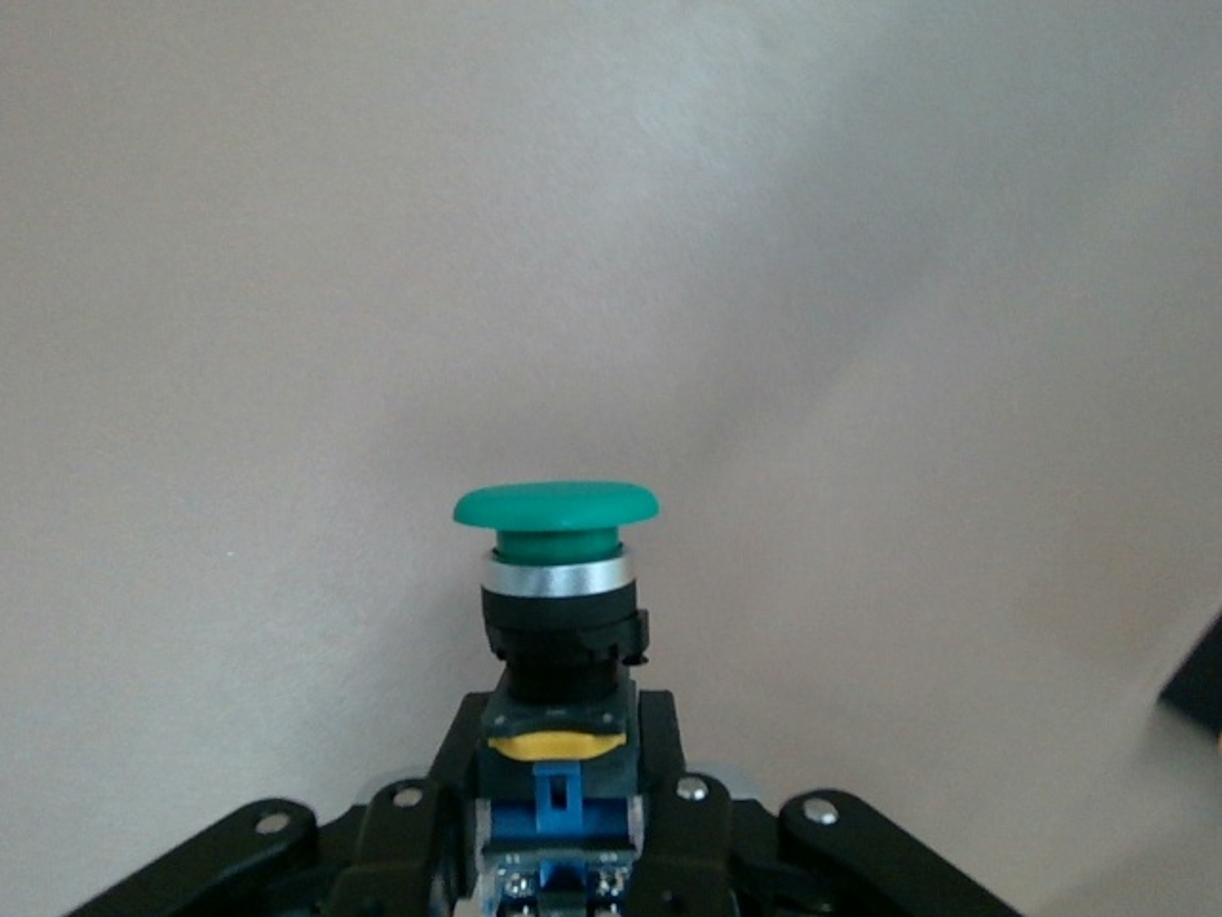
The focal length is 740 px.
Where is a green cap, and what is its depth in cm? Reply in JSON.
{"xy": [556, 507], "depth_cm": 12.8}
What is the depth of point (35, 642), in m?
0.295
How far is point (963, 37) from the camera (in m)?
0.258
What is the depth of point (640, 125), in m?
0.262
